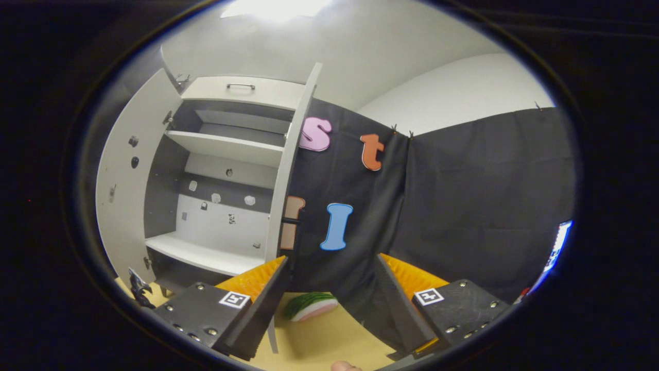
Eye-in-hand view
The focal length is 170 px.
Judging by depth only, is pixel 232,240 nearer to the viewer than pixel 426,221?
yes
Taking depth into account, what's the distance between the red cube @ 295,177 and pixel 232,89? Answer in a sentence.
The camera can't see the red cube from here.
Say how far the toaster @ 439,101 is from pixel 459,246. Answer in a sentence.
I can't see the toaster here.
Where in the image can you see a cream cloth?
I don't see any cream cloth in this image.
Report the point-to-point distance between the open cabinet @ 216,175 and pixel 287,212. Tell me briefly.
Approximately 0.388m.
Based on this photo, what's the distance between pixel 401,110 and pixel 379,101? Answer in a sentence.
That's roughly 0.600m.
